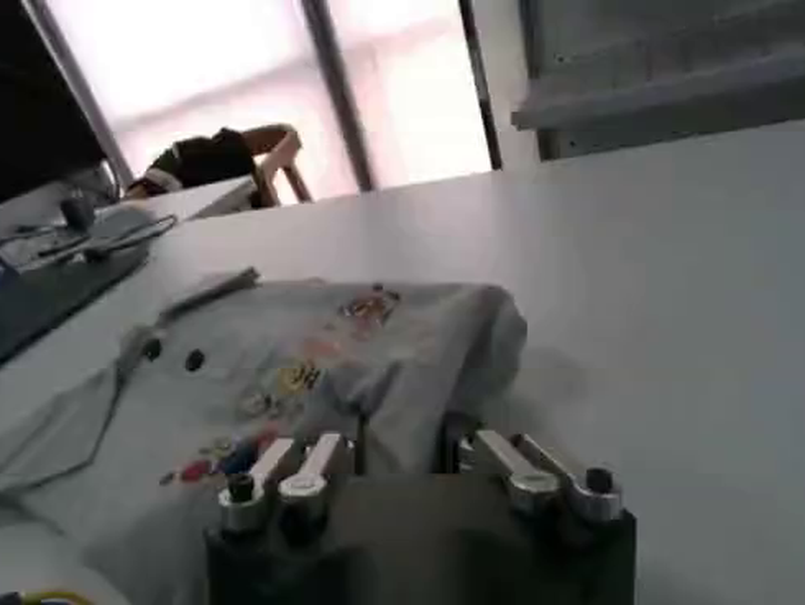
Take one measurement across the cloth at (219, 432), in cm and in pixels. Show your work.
True size ≈ 22.3 cm
Edge pixels: (56, 529), (469, 284)
Size in pixels = √((469 - 56)² + (529 - 284)²) = 480 px
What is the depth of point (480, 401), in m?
0.25
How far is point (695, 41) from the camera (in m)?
1.06
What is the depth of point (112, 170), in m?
2.44
